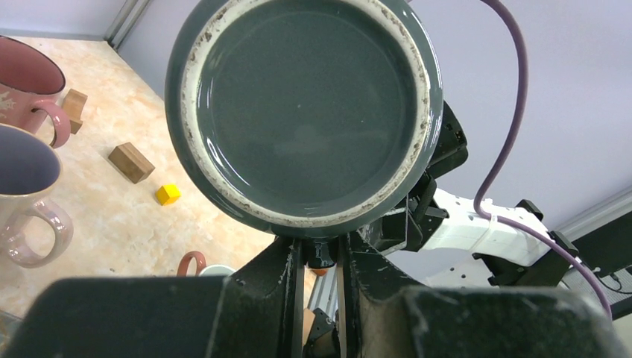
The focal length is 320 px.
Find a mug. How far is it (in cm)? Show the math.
Pixel: (29, 160)
Edges: (36, 138), (36, 266)
Size in pixels = 266 - 138 = 128 px
Physical size: about 13.2 cm
Depth = focal length * physical size / size in pixels = 320 * 13.2 / 128 = 33.0 cm
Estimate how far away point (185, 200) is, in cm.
58.9
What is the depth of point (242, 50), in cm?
8.8
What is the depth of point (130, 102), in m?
0.64
